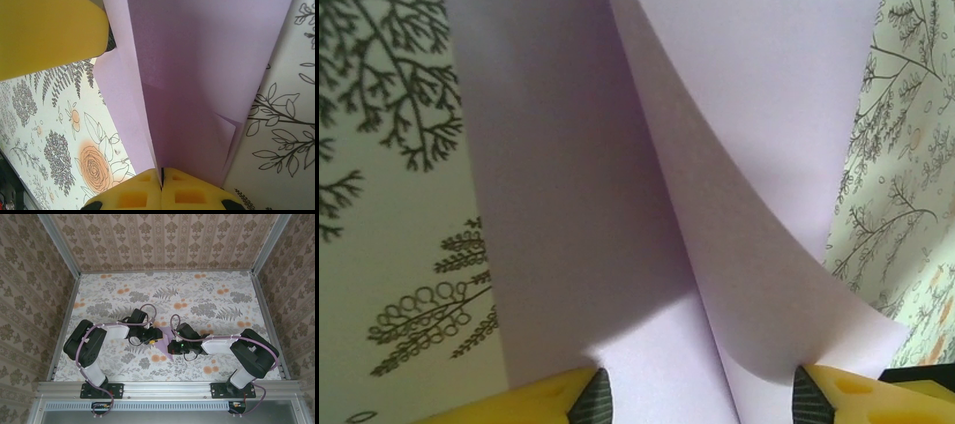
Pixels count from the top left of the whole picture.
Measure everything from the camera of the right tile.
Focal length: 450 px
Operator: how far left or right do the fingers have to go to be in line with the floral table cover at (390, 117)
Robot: left: 39mm
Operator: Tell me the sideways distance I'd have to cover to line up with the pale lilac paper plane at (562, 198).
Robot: left: 23mm
